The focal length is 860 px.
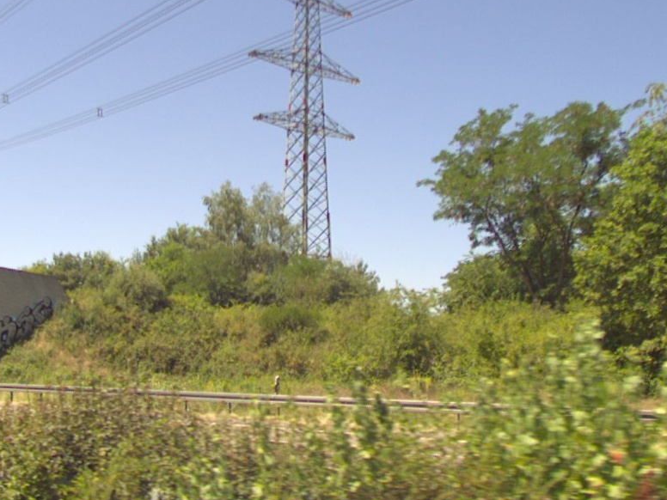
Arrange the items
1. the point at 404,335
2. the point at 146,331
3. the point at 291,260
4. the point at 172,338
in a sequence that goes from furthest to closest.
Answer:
the point at 291,260, the point at 146,331, the point at 172,338, the point at 404,335

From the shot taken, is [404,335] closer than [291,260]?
Yes

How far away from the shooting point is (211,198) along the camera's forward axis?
75.2 meters

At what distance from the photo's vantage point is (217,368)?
125 ft

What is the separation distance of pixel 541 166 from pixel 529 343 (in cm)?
1222

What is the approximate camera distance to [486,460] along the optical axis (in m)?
3.86

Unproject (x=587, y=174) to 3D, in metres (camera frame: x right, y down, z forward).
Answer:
(12.47, -3.53, 46.08)

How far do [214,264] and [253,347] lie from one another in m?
21.3

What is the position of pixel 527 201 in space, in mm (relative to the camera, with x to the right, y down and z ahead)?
(8972, -2115, 43088)

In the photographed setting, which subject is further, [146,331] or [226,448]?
[146,331]

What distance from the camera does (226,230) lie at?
73.4m

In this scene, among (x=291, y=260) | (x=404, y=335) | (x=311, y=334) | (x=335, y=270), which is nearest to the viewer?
(x=404, y=335)

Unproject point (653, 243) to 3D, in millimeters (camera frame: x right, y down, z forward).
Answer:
(9692, -90, 28469)

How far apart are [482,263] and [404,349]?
2177cm

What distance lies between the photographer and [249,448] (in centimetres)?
1611

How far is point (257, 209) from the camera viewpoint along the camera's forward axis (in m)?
74.9

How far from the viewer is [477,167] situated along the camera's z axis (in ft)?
148

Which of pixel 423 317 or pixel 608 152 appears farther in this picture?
pixel 608 152

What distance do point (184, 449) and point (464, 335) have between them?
67.7 ft

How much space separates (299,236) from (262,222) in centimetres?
366

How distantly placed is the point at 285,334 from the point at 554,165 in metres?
14.4

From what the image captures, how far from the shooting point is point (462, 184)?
43722 mm

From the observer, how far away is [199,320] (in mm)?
48218
